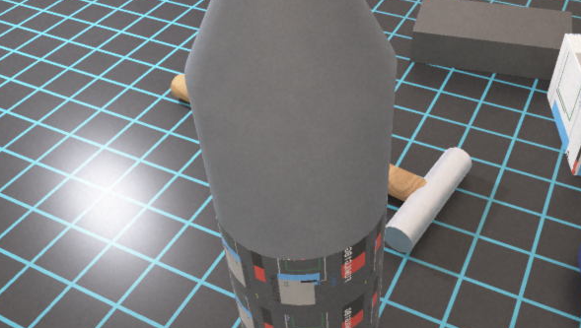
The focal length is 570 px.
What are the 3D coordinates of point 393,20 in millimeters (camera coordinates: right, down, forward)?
(130, -182, 713)

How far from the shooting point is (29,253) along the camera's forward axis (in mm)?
476

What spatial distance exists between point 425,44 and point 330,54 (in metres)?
0.450

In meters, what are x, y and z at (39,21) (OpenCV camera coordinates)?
(-0.323, -0.185, 0.760)

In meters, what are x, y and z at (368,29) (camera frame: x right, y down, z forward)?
(0.029, -0.051, 0.213)

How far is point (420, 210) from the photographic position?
0.446 meters

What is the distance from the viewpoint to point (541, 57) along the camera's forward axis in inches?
23.06

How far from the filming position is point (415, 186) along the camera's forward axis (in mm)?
467

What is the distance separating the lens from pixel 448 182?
469 millimetres

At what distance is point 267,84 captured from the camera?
0.202m

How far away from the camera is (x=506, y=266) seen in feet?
1.416

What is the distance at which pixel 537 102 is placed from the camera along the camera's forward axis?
1.885 ft

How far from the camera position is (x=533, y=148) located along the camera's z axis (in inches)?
20.69
